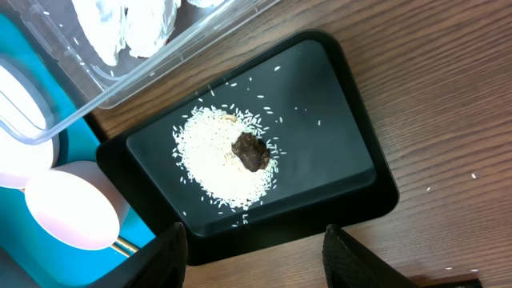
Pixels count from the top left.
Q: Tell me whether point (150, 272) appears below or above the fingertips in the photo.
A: Below.
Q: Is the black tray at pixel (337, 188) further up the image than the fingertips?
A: Yes.
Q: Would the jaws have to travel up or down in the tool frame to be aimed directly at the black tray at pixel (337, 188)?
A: Down.
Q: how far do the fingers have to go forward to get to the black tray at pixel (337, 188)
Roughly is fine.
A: 0.17 m.
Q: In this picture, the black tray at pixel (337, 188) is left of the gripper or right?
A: Right.
